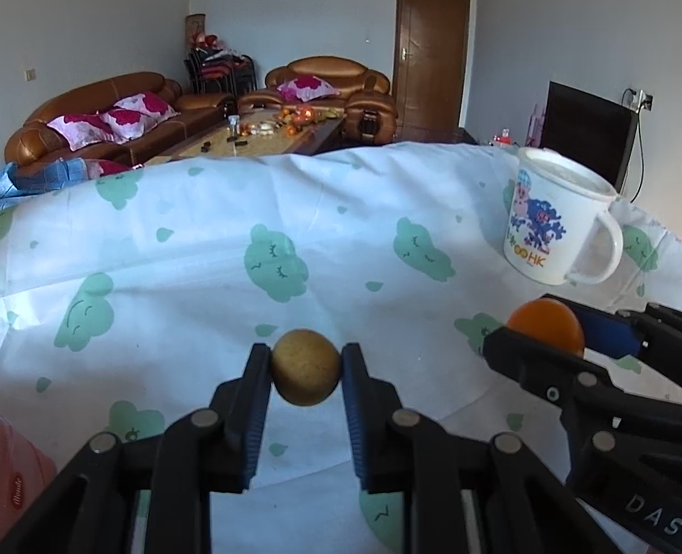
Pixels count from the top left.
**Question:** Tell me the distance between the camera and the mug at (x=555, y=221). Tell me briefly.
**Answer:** It's about 0.23 metres away.

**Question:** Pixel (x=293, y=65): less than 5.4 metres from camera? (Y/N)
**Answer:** Y

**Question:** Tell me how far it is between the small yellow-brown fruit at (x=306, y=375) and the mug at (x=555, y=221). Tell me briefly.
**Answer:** I get 0.23 metres.

